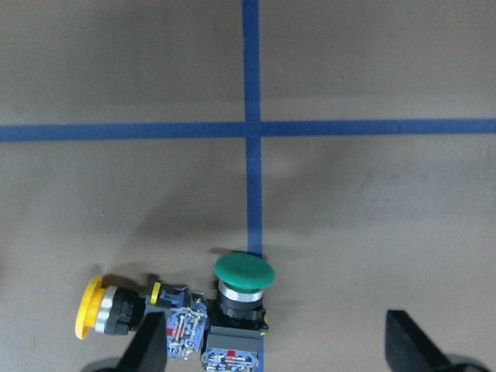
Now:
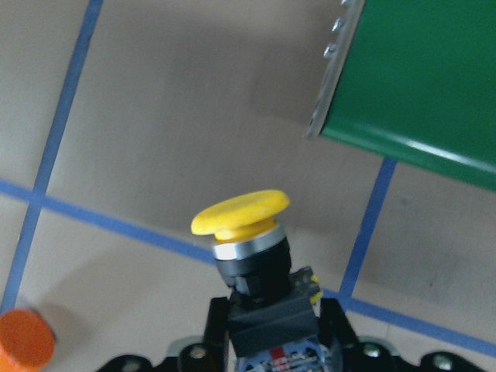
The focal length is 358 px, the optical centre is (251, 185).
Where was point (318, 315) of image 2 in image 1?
on the gripper
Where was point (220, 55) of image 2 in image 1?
out of view
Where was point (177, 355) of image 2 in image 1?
on the gripper
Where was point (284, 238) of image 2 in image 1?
moved
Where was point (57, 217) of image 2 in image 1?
out of view
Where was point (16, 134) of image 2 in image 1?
out of view
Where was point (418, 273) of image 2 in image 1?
[324, 75]
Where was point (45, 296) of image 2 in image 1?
out of view
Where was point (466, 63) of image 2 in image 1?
out of view
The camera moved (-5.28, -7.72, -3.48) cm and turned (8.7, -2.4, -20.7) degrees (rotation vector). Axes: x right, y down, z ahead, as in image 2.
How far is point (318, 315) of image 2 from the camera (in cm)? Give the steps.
In image 1: it moves with the camera, so can't triangulate
Estimated depth ≈ 16.1 cm
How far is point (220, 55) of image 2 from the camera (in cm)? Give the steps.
In image 1: out of view, so can't triangulate
Estimated depth ≈ 26.1 cm
